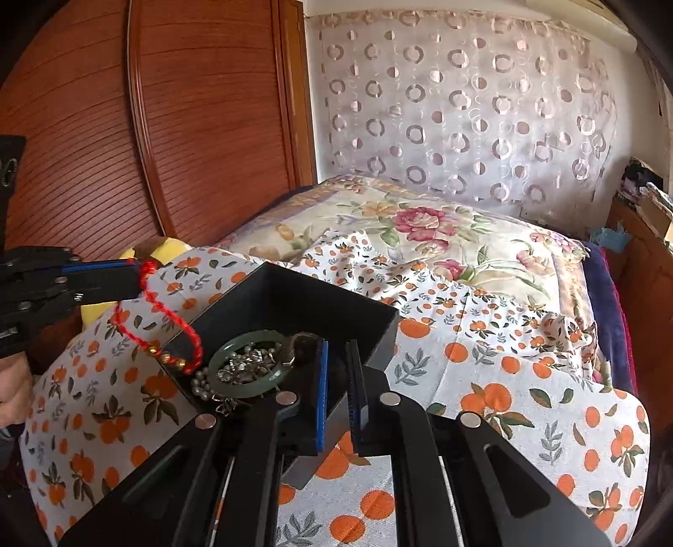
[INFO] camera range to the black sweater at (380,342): no black sweater in view
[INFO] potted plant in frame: no
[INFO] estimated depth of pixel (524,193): 1395 millimetres
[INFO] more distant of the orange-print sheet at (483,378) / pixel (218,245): pixel (218,245)
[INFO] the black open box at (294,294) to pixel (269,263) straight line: 35 millimetres
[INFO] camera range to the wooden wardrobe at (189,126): 679 millimetres
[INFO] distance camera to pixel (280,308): 232 millimetres
